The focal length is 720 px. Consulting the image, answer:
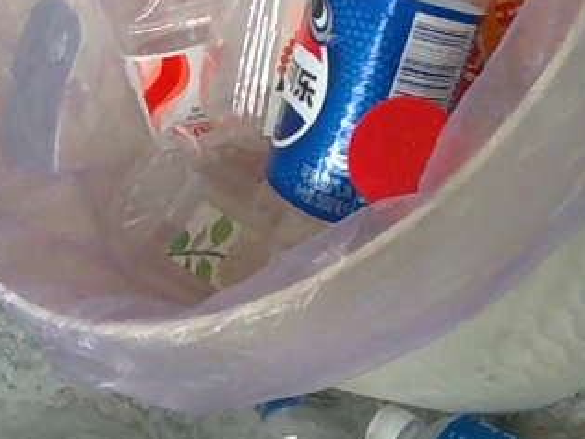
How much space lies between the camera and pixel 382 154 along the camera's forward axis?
186mm

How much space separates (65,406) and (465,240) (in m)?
0.516

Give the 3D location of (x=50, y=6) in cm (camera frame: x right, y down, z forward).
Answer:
(-10.5, -9.3, 32.6)

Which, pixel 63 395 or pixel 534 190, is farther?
pixel 63 395

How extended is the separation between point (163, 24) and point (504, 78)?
200mm

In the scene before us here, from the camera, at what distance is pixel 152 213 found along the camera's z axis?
0.310m

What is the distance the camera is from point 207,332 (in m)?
0.179

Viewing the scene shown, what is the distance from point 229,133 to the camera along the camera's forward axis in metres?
0.299

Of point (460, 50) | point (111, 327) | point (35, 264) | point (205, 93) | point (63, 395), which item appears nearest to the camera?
point (111, 327)

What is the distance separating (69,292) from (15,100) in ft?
0.372

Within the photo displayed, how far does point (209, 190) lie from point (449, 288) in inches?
5.97

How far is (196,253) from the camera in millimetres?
294

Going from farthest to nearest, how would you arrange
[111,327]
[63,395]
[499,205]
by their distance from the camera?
1. [63,395]
2. [111,327]
3. [499,205]

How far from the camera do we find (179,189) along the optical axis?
1.021ft

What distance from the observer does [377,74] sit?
8.52 inches

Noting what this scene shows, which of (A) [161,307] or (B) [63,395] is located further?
(B) [63,395]

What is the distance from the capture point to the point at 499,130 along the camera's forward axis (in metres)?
0.157

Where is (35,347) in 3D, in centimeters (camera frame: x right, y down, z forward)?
(-22.1, 11.1, 65.3)

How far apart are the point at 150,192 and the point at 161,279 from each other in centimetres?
4.7

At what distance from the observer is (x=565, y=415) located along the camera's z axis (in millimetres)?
402

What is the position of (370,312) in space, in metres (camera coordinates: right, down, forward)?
(0.019, 0.022, 0.174)

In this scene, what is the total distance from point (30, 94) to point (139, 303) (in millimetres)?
142

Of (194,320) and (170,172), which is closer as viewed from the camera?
(194,320)
